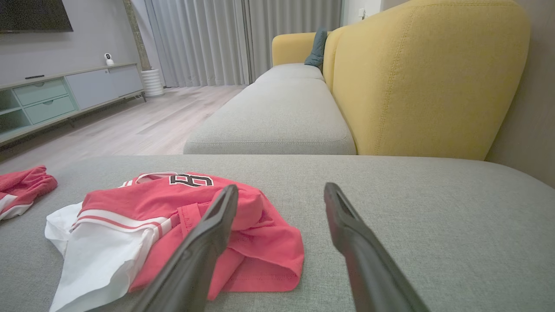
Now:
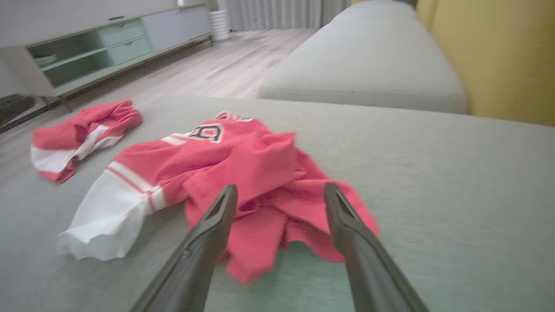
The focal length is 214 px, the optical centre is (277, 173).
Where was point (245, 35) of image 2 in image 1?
[180, 91]
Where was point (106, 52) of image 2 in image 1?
[20, 111]
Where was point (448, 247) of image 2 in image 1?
[309, 258]
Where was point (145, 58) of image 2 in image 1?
[68, 115]
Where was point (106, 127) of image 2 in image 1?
[15, 196]
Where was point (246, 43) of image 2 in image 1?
[181, 98]
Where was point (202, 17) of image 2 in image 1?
[133, 76]
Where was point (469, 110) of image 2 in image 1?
[356, 149]
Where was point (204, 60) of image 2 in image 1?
[136, 115]
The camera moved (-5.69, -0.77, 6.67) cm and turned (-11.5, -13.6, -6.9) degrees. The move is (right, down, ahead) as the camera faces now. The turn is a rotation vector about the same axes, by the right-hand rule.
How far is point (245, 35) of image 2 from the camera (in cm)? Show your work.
In image 1: (180, 91)
Lens distortion: small
Corrected for the turn = (180, 91) rotated by (11.5, 13.6, 6.9) degrees = (243, 36)
Parallax in x = 243 - 245 = -2 px, too small to triangulate
Depth by eye ≈ 325.4 cm
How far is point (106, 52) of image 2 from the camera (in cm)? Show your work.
In image 1: (20, 111)
Lens distortion: too large to triangulate
Depth by eye ≈ 175.3 cm
